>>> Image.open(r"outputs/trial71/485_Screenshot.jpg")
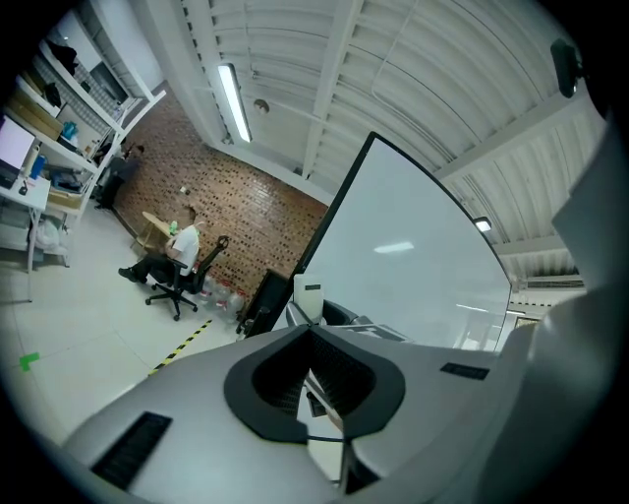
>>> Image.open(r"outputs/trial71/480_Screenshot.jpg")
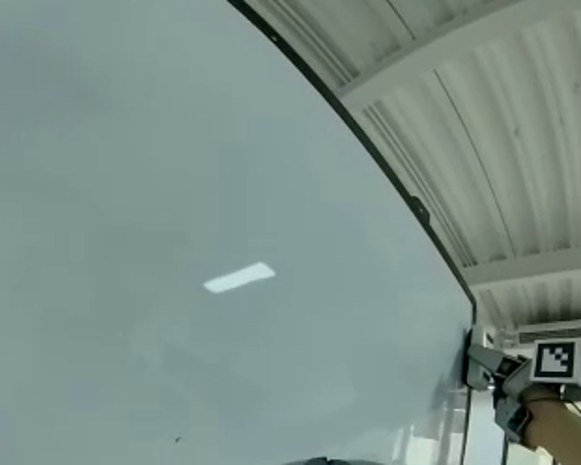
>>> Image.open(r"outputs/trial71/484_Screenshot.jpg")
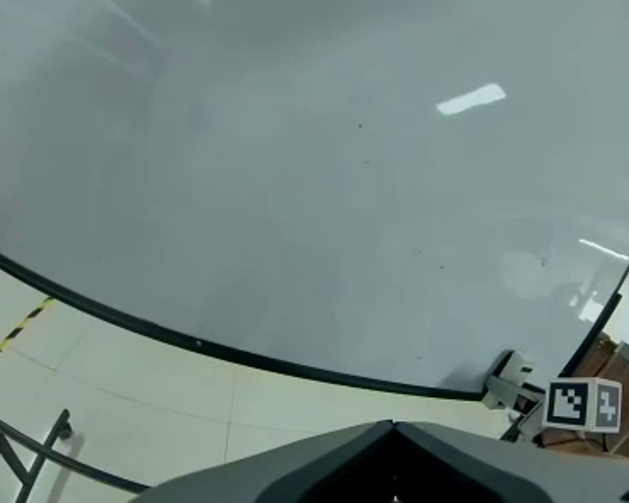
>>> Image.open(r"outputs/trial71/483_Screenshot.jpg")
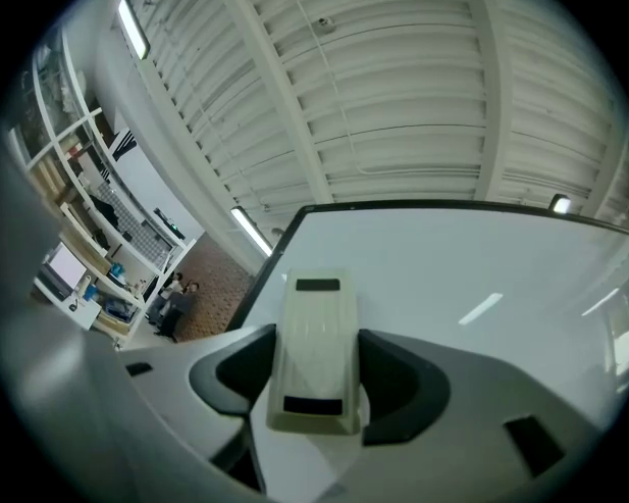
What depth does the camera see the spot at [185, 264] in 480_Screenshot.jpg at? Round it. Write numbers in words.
eighteen centimetres
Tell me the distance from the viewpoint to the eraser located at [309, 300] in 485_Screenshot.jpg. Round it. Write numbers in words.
twenty-six centimetres
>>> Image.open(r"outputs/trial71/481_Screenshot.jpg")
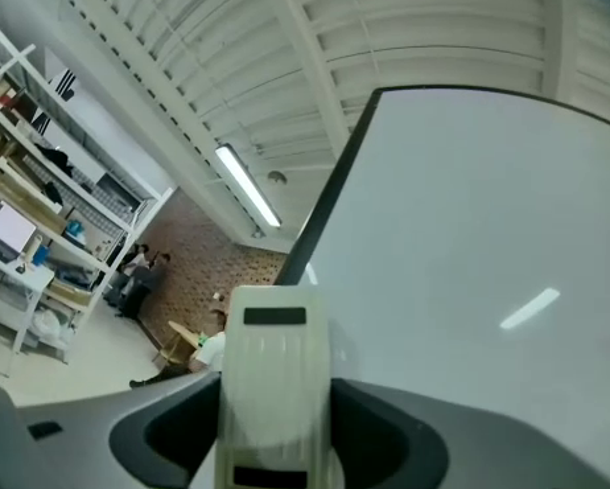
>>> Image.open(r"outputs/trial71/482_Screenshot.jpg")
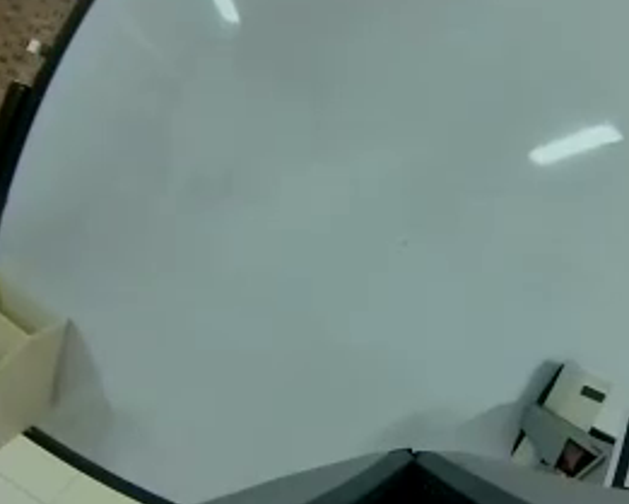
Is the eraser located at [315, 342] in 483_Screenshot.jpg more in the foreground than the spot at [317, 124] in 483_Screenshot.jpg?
yep
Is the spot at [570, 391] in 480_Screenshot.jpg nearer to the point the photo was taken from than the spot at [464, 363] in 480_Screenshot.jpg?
yep
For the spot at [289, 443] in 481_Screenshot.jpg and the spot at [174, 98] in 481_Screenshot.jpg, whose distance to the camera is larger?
the spot at [174, 98] in 481_Screenshot.jpg
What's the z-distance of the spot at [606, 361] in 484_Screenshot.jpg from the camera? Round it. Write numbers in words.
eighty centimetres
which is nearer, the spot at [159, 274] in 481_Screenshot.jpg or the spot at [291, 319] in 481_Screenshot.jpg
the spot at [291, 319] in 481_Screenshot.jpg
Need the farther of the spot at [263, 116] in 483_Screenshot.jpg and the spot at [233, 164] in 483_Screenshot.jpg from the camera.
the spot at [233, 164] in 483_Screenshot.jpg
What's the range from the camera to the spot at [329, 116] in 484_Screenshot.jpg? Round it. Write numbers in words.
twenty-two centimetres
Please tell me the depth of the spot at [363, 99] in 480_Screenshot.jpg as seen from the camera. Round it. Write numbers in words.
one hundred thirty-two centimetres
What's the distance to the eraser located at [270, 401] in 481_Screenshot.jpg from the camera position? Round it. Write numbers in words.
eight centimetres
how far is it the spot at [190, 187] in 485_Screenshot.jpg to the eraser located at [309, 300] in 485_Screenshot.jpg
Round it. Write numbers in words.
three hundred thirty centimetres
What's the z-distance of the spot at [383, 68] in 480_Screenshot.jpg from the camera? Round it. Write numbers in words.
one hundred twenty-one centimetres
